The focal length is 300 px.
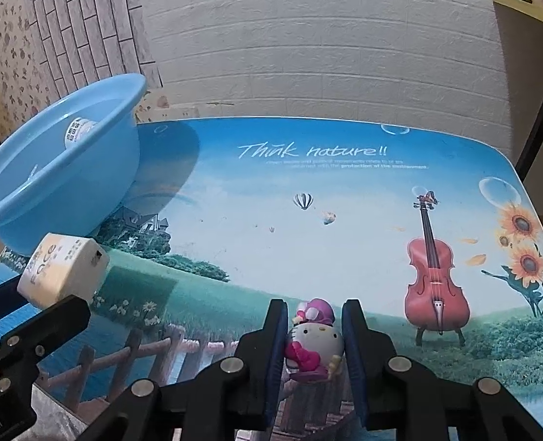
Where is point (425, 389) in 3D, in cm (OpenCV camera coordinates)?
(3.8, 4.4, 6.0)

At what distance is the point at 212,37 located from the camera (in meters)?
0.68

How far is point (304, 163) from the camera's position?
0.927 ft

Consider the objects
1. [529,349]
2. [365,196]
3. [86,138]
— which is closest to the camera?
[529,349]

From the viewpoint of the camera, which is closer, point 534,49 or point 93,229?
point 93,229

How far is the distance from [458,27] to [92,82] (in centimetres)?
116.5

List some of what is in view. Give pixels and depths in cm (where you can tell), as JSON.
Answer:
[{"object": "Hello Kitty toy", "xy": [314, 345], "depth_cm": 10.0}, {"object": "low table", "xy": [336, 198], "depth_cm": 24.4}, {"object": "basin", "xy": [44, 187]}, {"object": "tissue pack", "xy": [64, 270], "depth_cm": 12.6}]

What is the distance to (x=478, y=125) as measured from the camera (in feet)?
2.08

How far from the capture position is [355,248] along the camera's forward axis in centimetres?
20.6

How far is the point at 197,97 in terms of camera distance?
84.2 centimetres

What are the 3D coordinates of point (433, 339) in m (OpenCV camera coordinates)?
(0.096, 0.072, 0.150)

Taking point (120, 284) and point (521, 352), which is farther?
point (120, 284)

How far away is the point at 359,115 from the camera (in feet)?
2.44

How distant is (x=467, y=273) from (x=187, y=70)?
866mm

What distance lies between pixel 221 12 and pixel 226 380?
2.645ft

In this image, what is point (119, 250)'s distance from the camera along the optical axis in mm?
233

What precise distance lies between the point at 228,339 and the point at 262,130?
9.60 inches

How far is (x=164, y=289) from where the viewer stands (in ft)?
0.66
